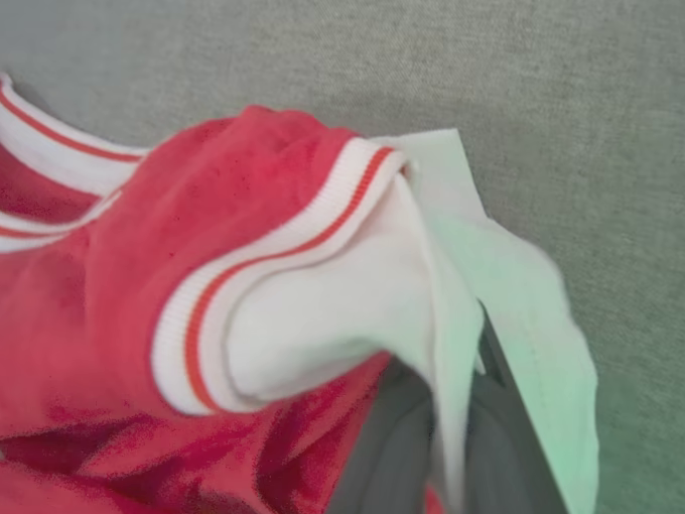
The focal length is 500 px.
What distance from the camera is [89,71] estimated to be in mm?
228

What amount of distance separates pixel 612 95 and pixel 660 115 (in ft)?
0.050

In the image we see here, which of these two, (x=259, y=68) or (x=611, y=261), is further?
(x=259, y=68)

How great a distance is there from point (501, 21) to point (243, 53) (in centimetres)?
9.9

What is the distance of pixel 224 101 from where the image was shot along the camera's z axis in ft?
0.642

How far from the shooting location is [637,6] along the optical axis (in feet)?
0.454

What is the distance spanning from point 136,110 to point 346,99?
0.091 meters

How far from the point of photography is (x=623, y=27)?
0.139 metres

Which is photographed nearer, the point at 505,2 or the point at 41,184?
the point at 505,2

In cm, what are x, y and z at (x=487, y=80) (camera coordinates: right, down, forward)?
(4.7, -5.8, 15.5)

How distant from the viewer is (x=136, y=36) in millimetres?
220

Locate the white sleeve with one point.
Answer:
(303, 335)

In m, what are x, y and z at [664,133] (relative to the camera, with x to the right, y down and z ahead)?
(0.095, -0.036, 0.130)

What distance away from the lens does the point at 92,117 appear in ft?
0.728

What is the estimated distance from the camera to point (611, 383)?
13.0cm

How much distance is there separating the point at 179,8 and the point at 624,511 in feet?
0.788

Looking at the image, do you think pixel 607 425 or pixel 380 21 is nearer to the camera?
pixel 607 425

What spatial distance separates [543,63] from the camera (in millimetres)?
148
